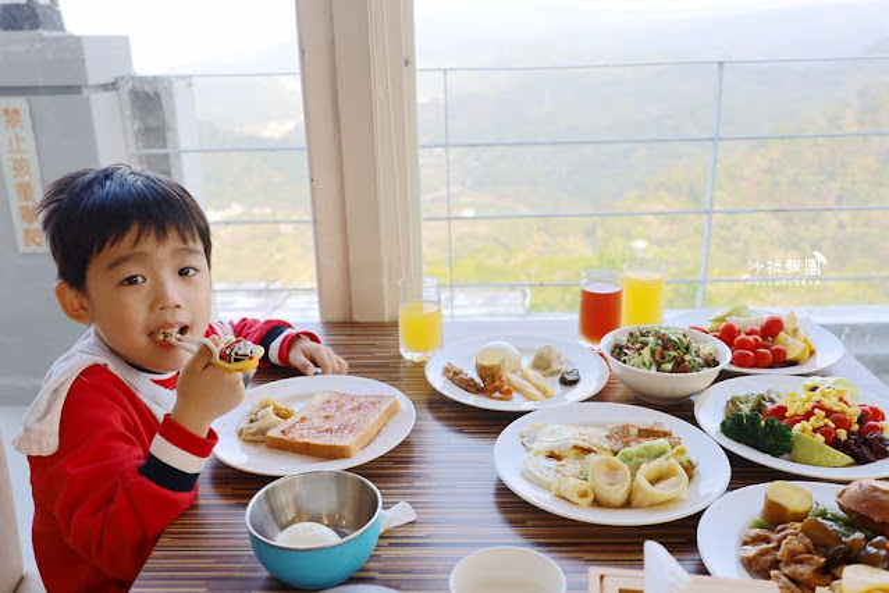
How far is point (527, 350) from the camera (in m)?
1.398
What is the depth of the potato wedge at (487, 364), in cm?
135.7
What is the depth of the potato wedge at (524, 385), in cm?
132.2
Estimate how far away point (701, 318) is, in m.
1.440
